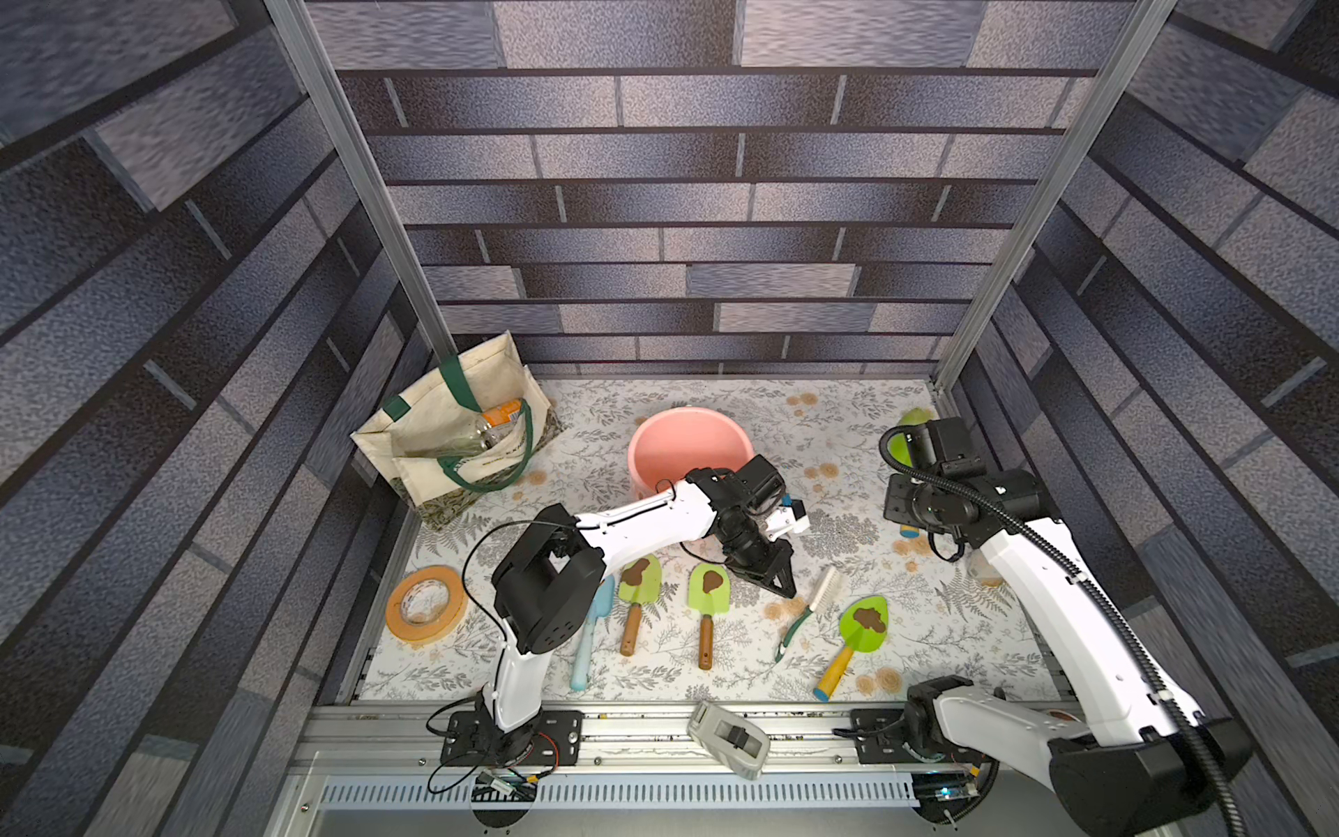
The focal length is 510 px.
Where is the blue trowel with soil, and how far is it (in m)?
(586, 639), 0.838 m
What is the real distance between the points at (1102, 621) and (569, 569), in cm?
46.9
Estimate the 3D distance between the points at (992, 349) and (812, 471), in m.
0.478
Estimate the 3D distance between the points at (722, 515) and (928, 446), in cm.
25.6
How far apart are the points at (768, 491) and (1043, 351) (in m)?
0.629
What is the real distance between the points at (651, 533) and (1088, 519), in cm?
75.5
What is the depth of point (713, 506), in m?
0.619
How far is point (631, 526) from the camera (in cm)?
54.3
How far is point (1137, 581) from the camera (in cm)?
74.3
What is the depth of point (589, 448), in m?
1.107
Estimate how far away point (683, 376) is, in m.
1.250
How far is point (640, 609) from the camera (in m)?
0.874
